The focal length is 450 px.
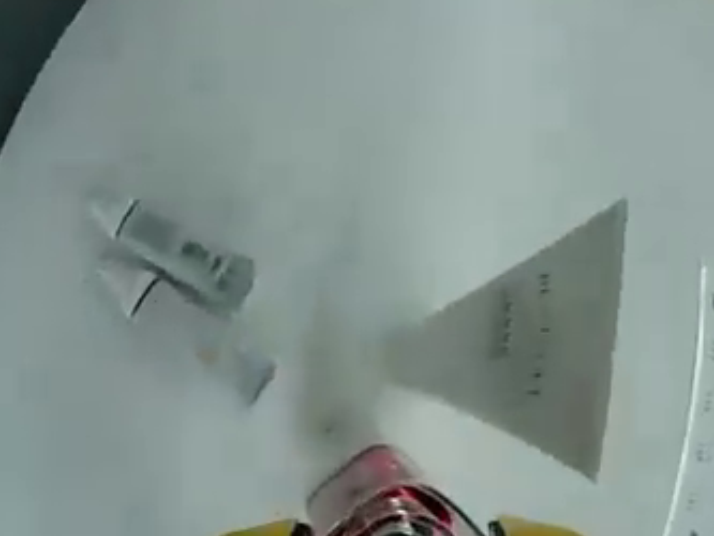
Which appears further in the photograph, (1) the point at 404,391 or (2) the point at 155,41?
(2) the point at 155,41

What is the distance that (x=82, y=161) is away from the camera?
267 mm

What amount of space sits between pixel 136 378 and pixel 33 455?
0.100 metres

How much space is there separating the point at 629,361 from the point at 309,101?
0.916 feet

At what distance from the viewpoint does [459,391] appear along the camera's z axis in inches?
5.73

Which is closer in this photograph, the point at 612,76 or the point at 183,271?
the point at 183,271

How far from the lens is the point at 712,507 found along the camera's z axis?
247 mm

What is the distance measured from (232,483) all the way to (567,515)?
0.702ft

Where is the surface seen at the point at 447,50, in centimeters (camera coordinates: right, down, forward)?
(6.3, -16.5, 30.8)

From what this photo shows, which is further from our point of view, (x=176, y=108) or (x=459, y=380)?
(x=176, y=108)

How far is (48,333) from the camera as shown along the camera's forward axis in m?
0.241

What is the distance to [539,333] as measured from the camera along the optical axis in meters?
0.104

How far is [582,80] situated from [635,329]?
20.3 cm

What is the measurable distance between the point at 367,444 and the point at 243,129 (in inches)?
8.24

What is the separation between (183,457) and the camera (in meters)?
0.233

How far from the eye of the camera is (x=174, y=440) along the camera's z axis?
23.5 centimetres

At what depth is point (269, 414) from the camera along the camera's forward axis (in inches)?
9.57

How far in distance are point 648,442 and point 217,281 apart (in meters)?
0.302

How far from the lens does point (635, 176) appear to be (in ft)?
0.987

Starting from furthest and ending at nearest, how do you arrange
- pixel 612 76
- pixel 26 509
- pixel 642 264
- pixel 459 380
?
1. pixel 612 76
2. pixel 642 264
3. pixel 26 509
4. pixel 459 380

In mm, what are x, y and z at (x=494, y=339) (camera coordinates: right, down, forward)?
(40, 21, 128)

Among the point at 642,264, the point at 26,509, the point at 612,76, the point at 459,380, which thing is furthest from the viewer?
the point at 612,76

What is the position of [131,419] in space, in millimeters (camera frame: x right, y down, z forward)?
(-136, 85, 235)
